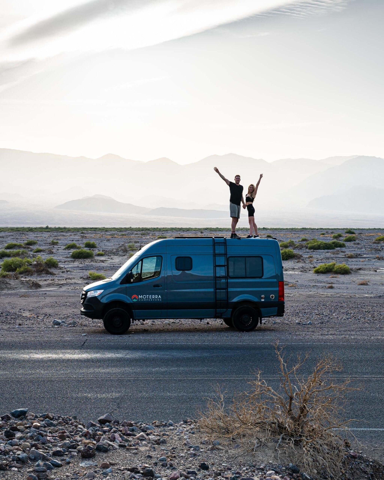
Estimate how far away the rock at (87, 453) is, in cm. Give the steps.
Edge pixels: (80, 453), (95, 453)
True size ~ 16.9 cm
Size in pixels = 95 - 80 = 15 px
Focal length ~ 490 px
Distance from the camera = focal length * true size / size in pixels = 490 * 16.9 / 15 = 552.1 cm
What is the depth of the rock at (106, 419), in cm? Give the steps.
Edge pixels: (98, 422), (112, 416)
True size ~ 20.3 cm
Size in pixels = sqrt((112 - 98)**2 + (422 - 416)**2) = 15 px
Distance from the camera = focal length * true size / size in pixels = 490 * 20.3 / 15 = 663.1 cm
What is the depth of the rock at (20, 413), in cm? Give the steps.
Edge pixels: (10, 414), (28, 409)
True size ~ 25.8 cm
Size in pixels = sqrt((28 - 10)**2 + (414 - 409)**2) = 19 px
Distance from the camera = focal length * true size / size in pixels = 490 * 25.8 / 19 = 665.4 cm
